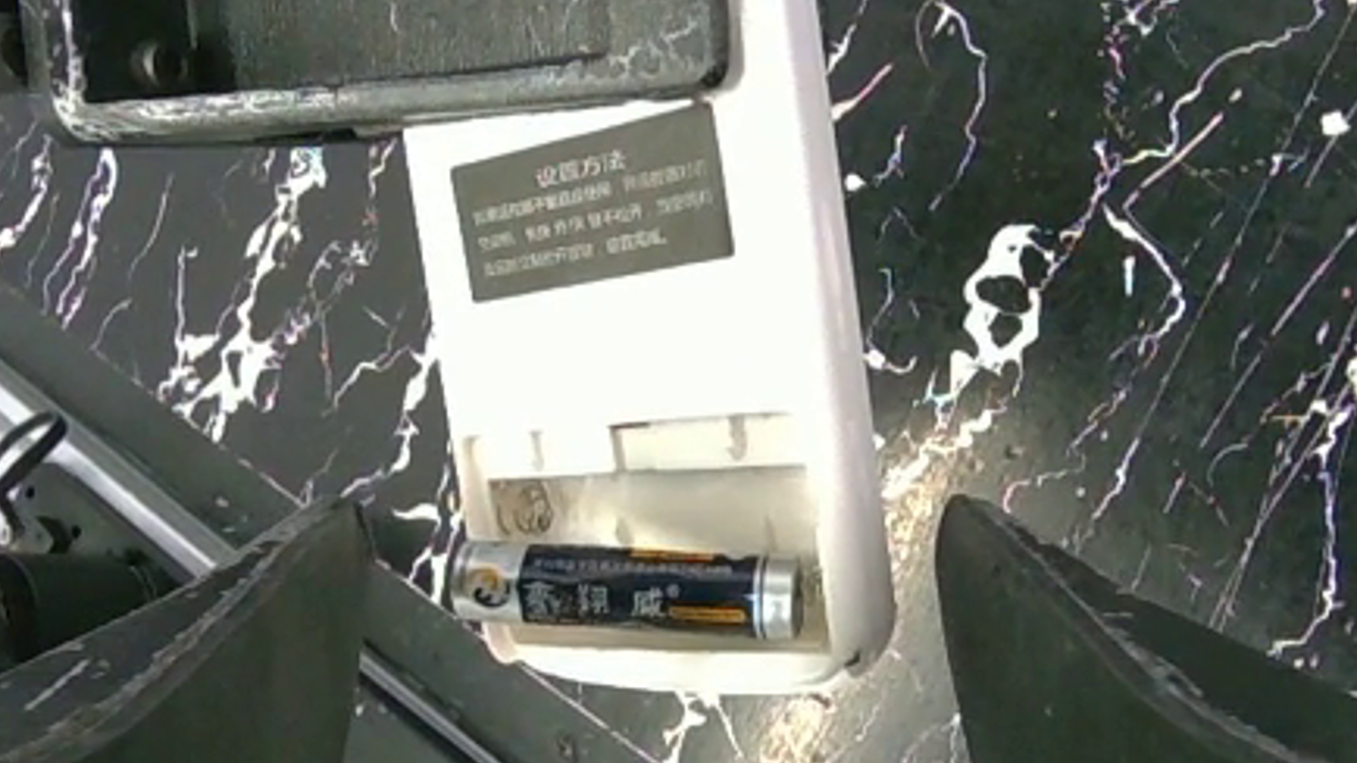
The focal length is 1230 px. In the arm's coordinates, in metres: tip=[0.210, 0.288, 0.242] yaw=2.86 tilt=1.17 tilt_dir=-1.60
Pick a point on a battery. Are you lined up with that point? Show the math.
Battery: pixel (504, 580)
Where the gripper would land if it went straight down: (657, 535)
Offset right in the image: about -0.018 m
Offset up in the image: about -0.005 m
Image right, in the arm's axes = (cos(yaw), sin(yaw)) = (cos(2.86), sin(2.86)) = (-0.961, 0.278)
Image up, in the arm's axes = (-sin(yaw), cos(yaw)) = (-0.278, -0.961)
Move = offset right * image right + offset up * image up = -0.018 * (-0.961, 0.278) + (-0.005) * (-0.278, -0.961) = (0.019, 0.000) m
Target = tip + move = (0.210, 0.288) + (0.019, 0.000) = (0.229, 0.288) m
Distance to move = sqrt(0.019^2 + 0.000^2) = 0.019 m
Lined up (within 0.02 m)? 0.019 < 0.02, so yes
